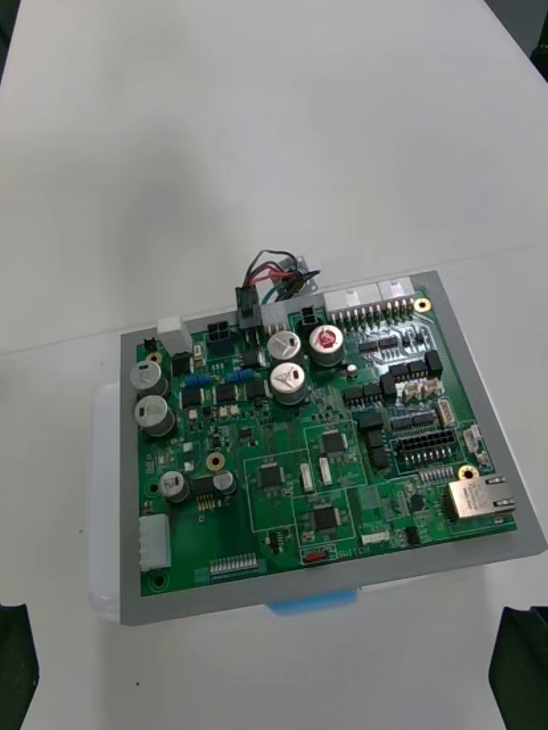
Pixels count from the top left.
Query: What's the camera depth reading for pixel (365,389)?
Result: 27.1 cm
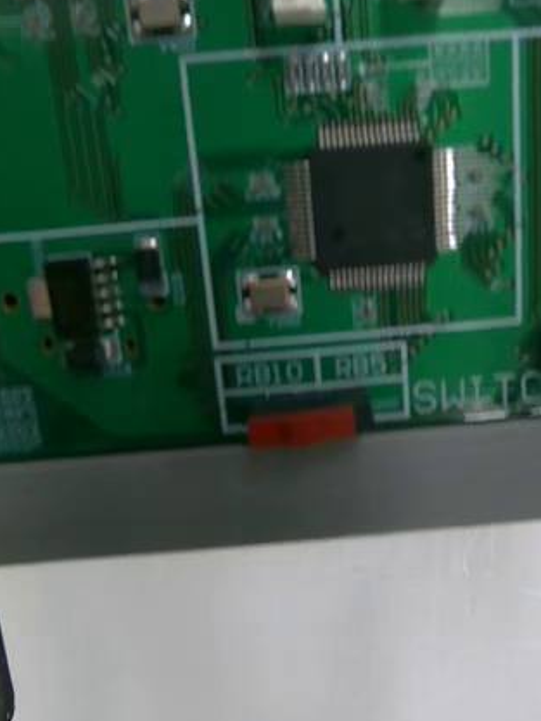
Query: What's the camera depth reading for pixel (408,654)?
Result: 24.4 cm
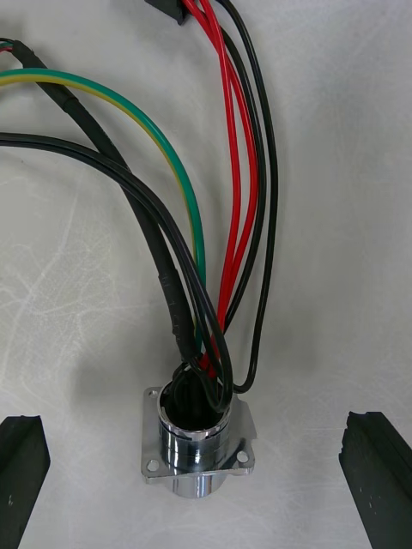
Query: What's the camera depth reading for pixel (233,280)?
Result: 10.2 cm
